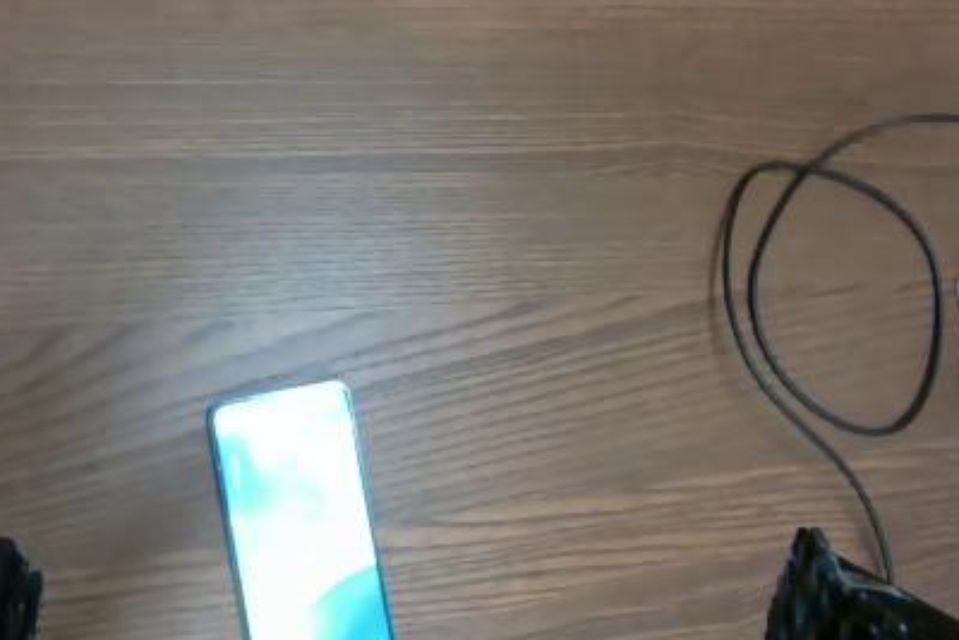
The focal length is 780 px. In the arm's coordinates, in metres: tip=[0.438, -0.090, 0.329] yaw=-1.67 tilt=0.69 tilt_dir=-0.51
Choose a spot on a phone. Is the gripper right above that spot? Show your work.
Phone: at (281, 435)
Going straight down, the gripper lands at: (209, 474)
Gap right in the picture ≈ 0.036 m
Gap up in the picture ≈ 0.022 m
Picture right, in the arm's axes = (cos(yaw), sin(yaw)) = (cos(-1.67), sin(-1.67)) = (-0.099, -0.995)
Picture up, in the arm's axes = (-sin(yaw), cos(yaw)) = (0.995, -0.099)
Move = gap right × picture right + gap up × picture up = 0.036 × (-0.099, -0.995) + 0.022 × (0.995, -0.099) = (0.018, -0.038) m
New position = tip + move = (0.438, -0.090) + (0.018, -0.038) = (0.456, -0.128) m
Distance to move = √(0.018² + (-0.038)²) = 0.042 m
Lined up (within 0.02 m)? 0.042 ≥ 0.02, so no
